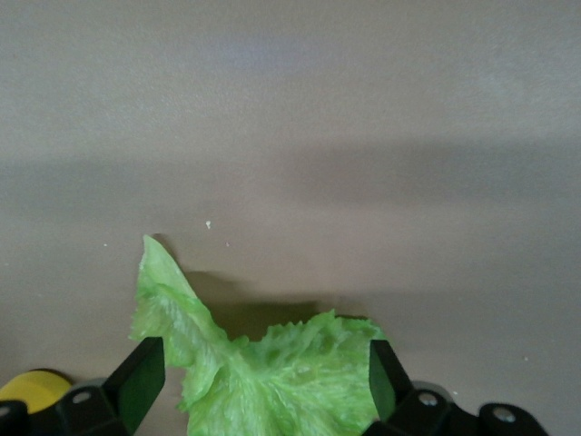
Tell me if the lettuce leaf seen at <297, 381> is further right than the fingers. yes
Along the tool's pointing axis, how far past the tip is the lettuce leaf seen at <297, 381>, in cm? 2.7 centimetres
